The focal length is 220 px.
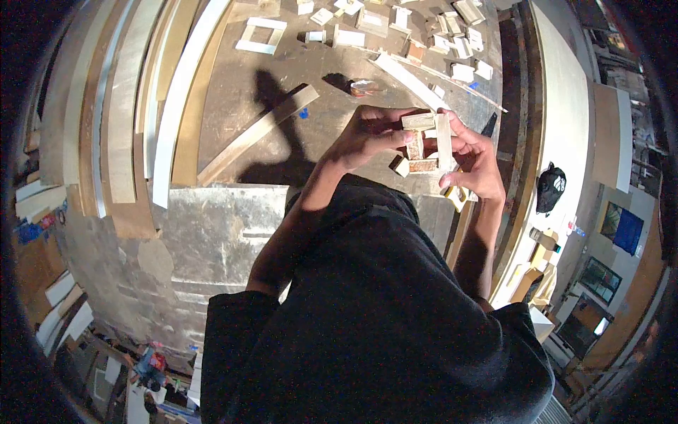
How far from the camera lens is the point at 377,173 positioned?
23.83 inches

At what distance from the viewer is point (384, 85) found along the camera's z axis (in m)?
0.529

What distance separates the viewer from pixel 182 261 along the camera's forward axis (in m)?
1.198

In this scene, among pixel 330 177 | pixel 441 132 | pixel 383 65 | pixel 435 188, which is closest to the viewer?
pixel 441 132

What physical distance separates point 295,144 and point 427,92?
0.418 metres

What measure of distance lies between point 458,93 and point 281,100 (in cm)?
55.3

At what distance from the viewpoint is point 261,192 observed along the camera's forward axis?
1.251 metres

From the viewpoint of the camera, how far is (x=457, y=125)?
0.243m

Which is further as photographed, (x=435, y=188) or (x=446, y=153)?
(x=435, y=188)

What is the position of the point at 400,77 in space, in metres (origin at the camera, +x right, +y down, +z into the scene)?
(0.162, -0.381, 0.523)

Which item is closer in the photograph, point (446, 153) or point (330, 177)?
point (446, 153)

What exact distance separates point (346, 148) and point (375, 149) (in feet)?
0.120

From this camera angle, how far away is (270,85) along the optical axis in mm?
474

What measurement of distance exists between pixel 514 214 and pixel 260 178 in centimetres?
126.3

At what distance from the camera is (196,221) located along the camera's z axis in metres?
1.176

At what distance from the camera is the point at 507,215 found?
1036mm

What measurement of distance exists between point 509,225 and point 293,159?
3.937 feet

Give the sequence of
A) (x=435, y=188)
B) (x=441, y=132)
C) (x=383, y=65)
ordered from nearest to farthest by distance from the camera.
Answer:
(x=441, y=132)
(x=383, y=65)
(x=435, y=188)

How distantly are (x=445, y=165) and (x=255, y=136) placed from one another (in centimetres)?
45.7

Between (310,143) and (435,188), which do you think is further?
(435,188)

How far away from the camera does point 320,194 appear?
1.018ft

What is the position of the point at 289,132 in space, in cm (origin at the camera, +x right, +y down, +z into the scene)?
(-14.0, -20.3, 52.9)

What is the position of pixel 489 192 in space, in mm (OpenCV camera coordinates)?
(207, -26, 259)
